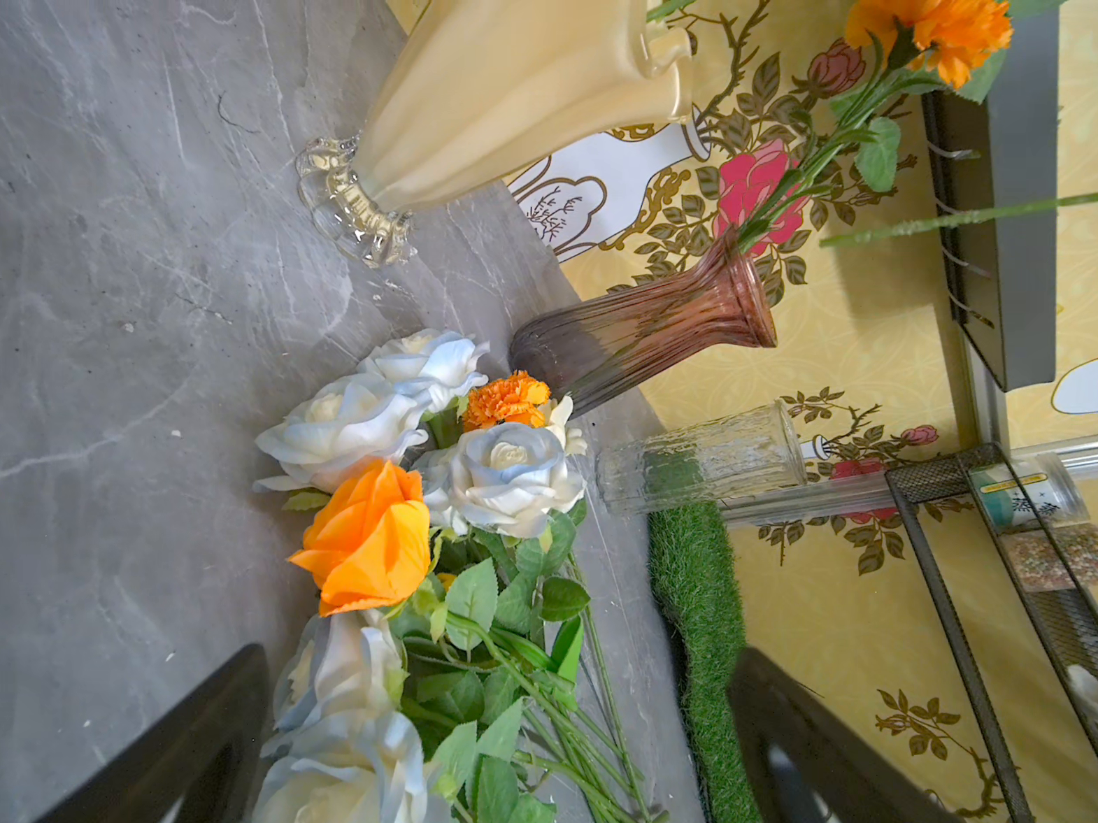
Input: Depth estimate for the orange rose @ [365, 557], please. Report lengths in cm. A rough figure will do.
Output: Estimated at 20 centimetres.
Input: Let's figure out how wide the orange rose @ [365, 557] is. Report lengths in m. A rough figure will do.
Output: My estimate is 0.06 metres.
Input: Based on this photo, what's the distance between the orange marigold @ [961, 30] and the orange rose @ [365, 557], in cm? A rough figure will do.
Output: It's about 38 centimetres.
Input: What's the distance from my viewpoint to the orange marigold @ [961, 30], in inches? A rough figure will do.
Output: Maybe 9 inches.
